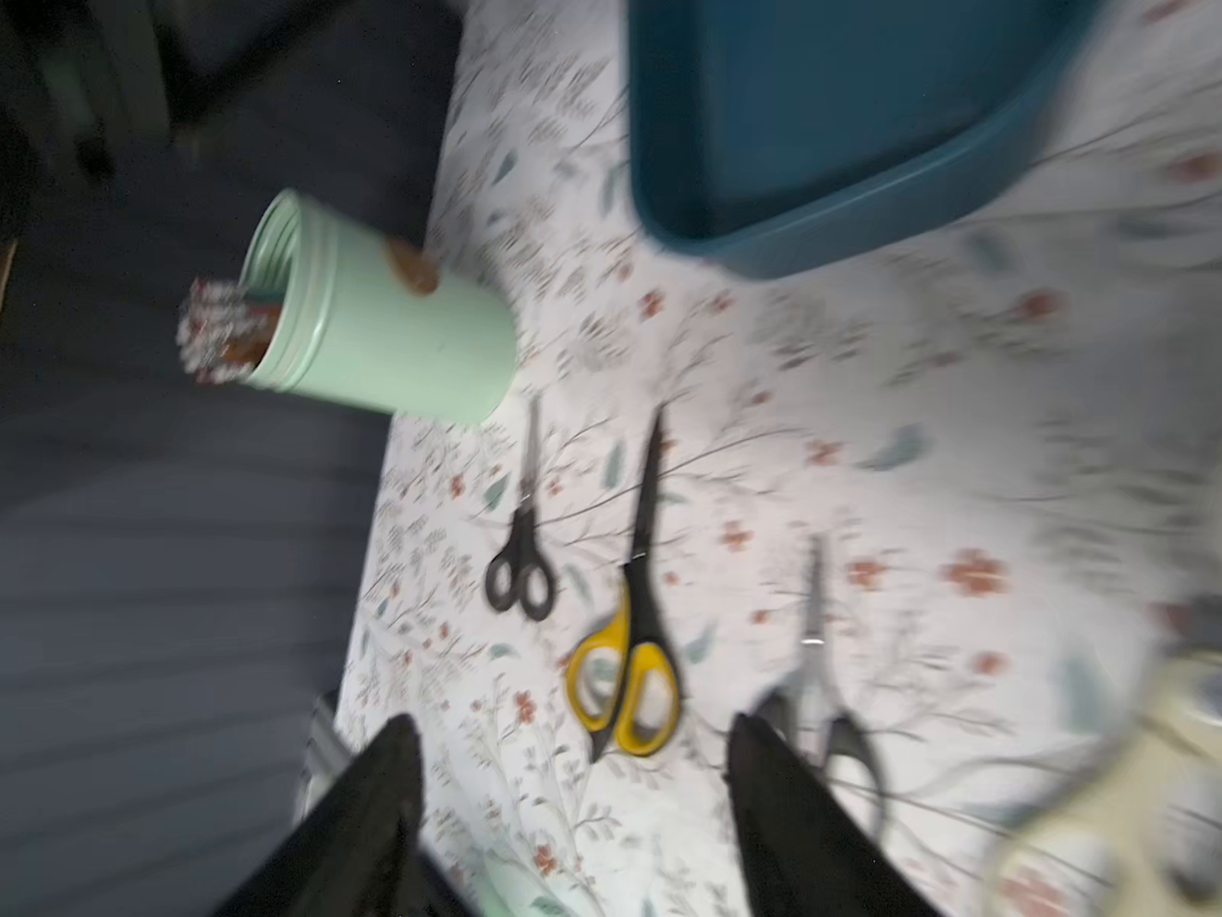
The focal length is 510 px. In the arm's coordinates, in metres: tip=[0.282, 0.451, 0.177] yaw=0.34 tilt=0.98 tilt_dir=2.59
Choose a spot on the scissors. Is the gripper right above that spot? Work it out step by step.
Scissors: at (632, 638)
Spot straight below the gripper: (585, 742)
Offset right in the picture ~ -0.106 m (as if seen from straight overhead; perspective puts the point's pixel right of the landing spot)
Offset up in the picture ~ 0.001 m
Picture right, in the arm's axes = (cos(yaw), sin(yaw)) = (cos(0.34), sin(0.34)) = (0.943, 0.333)
Picture up, in the arm's axes = (-sin(yaw), cos(yaw)) = (-0.333, 0.943)
Move = offset right * picture right + offset up * picture up = -0.106 * (0.943, 0.333) + 0.001 * (-0.333, 0.943) = (-0.100, -0.034) m
Target = tip + move = (0.282, 0.451) + (-0.100, -0.034) = (0.182, 0.417) m
Distance to move = sqrt((-0.100)**2 + (-0.034)**2) = 0.106 m
Lined up (within 0.02 m)? 0.106 >= 0.02, so no
